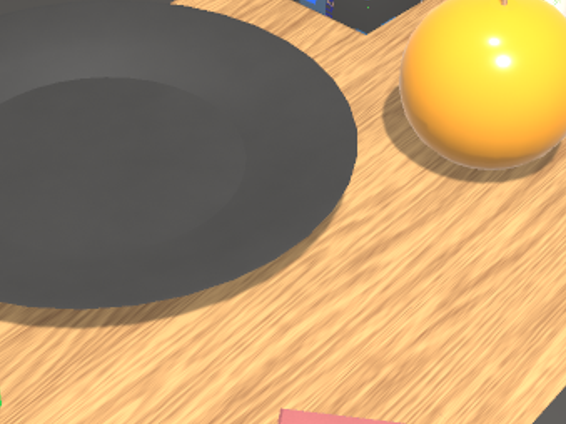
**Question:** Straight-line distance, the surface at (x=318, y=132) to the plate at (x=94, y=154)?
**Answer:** 4.1in

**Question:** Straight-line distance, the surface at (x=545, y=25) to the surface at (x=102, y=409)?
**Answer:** 10.0in

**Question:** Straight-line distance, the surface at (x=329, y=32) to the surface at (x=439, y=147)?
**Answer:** 5.5in

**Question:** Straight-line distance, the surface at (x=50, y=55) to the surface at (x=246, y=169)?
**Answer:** 5.2in

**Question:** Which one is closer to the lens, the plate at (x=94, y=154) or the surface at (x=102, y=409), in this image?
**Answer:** The surface at (x=102, y=409)

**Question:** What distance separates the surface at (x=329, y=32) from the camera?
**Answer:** 28.5in

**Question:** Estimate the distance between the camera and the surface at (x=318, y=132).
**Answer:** 24.7in

